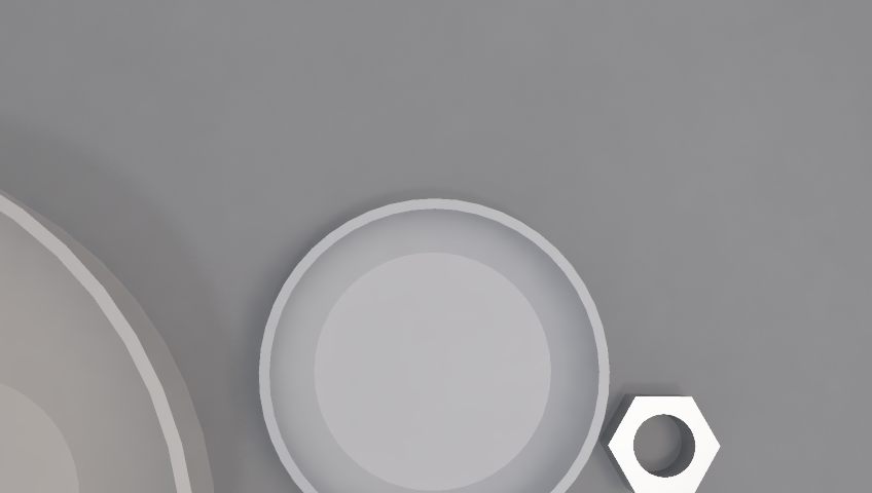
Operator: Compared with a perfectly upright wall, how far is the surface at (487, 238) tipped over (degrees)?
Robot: 31°
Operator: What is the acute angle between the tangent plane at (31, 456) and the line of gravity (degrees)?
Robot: 90°
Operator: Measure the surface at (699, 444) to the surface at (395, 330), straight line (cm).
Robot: 8.6 cm
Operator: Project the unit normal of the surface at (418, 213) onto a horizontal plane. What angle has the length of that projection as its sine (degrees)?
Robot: 82°
